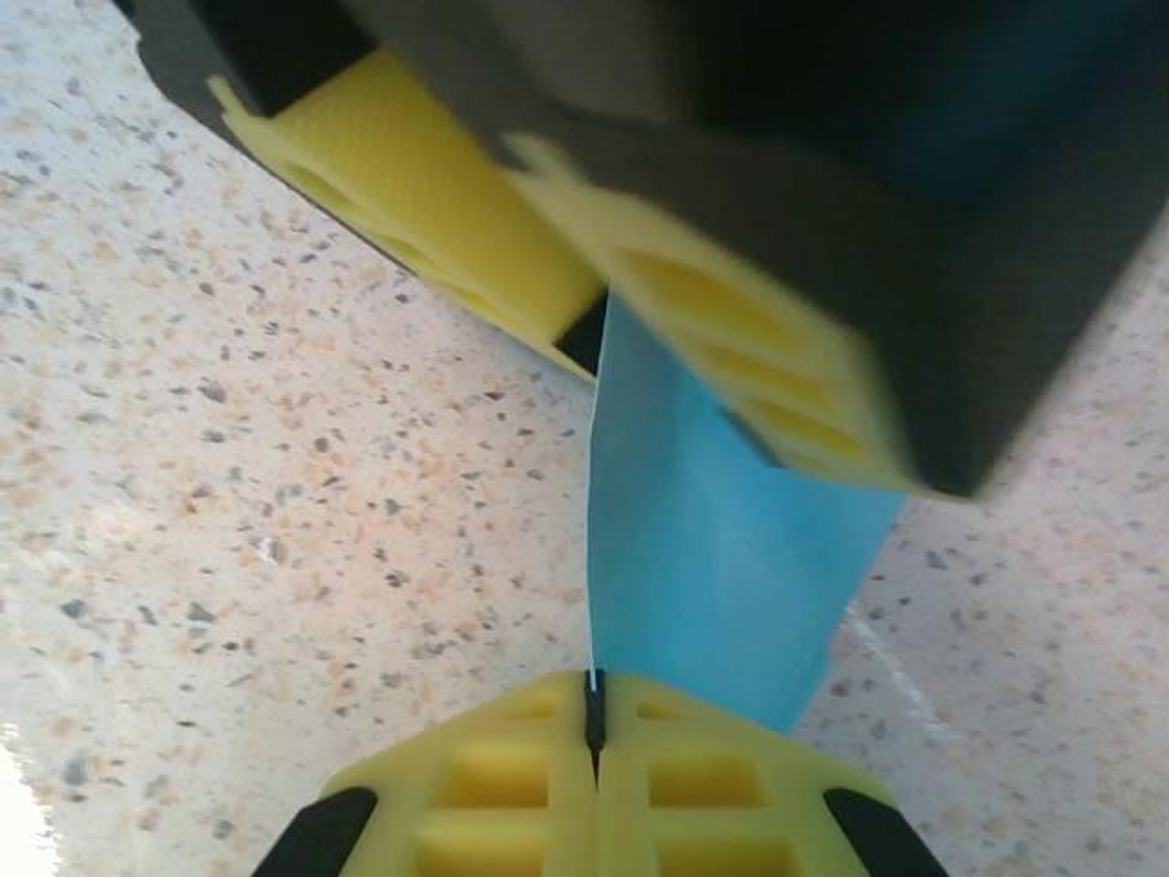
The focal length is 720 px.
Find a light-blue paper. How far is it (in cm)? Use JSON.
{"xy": [727, 558], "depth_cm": 13.2}
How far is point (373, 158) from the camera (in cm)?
6.7
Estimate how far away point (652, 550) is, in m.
0.128
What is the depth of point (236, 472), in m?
0.120
